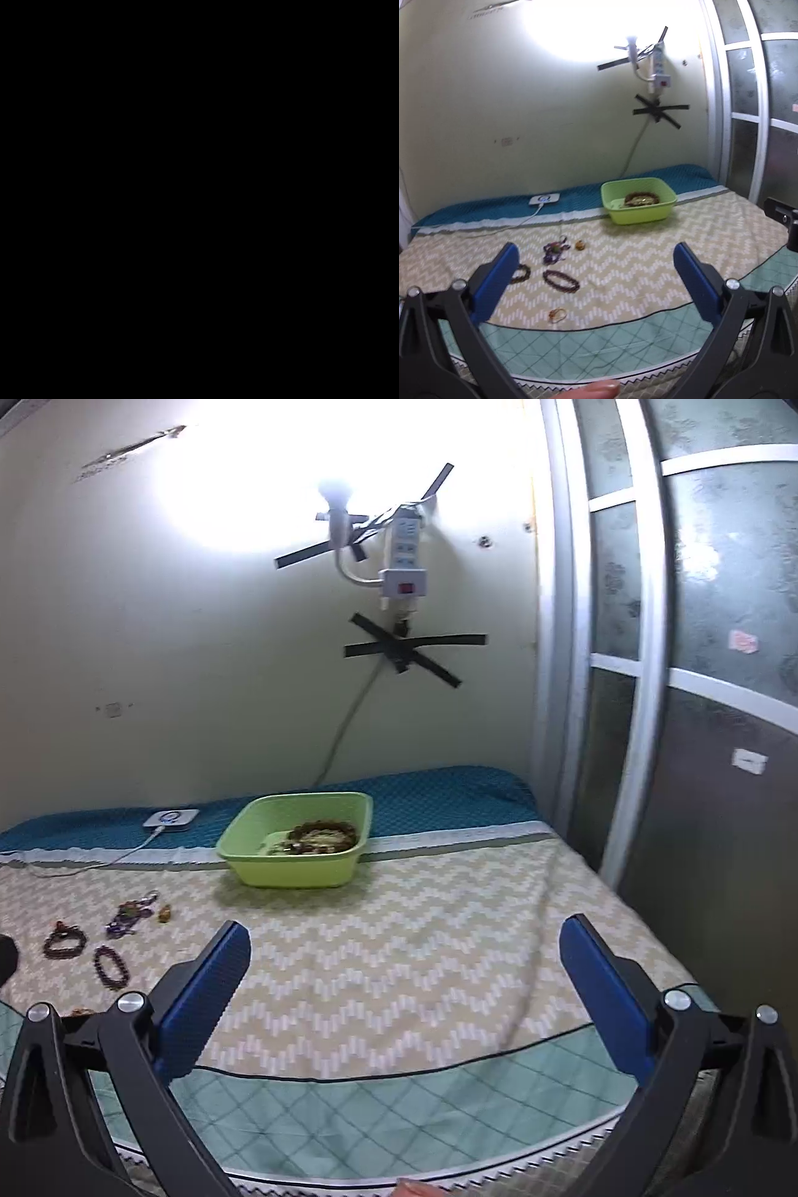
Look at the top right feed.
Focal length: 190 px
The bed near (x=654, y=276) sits 28.6 centimeters from the camera.
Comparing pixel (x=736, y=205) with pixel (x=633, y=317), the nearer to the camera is pixel (x=633, y=317).
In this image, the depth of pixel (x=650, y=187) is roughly 55.0 centimeters.
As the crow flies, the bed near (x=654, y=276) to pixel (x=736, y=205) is 34.1 centimeters.
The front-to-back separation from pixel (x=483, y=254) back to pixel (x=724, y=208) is 5.7 centimeters.
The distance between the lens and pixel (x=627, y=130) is 61.3 centimeters.
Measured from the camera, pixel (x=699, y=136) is 67.0 centimeters away.
